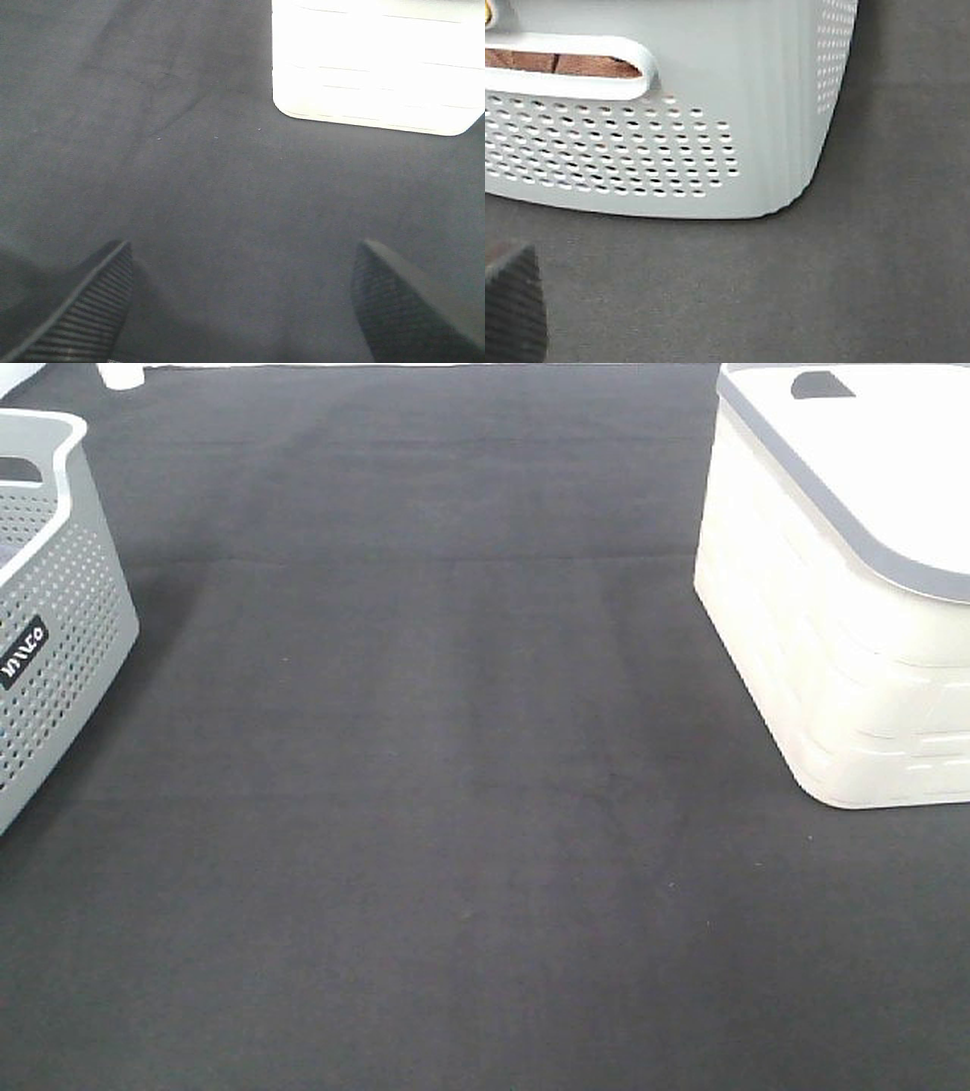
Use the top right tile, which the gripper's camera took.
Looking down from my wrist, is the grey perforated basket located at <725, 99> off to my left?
yes
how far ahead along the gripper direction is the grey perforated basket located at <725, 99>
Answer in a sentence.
The along-axis distance from the fingertips to the grey perforated basket located at <725, 99> works out to 20 centimetres.
